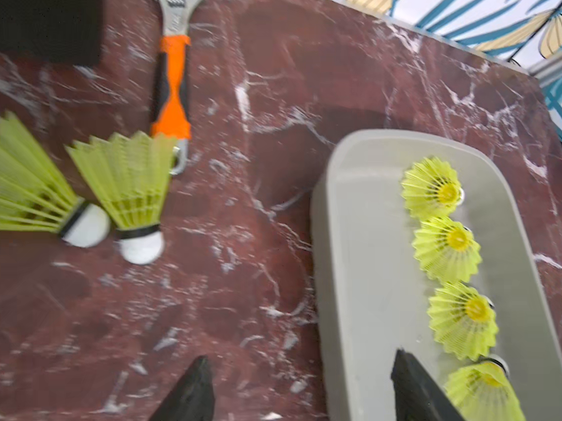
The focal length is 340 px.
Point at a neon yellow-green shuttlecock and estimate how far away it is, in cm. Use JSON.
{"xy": [432, 193], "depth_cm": 37.1}
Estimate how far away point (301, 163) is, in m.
0.327
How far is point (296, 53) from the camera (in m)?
0.372
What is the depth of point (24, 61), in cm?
23.7
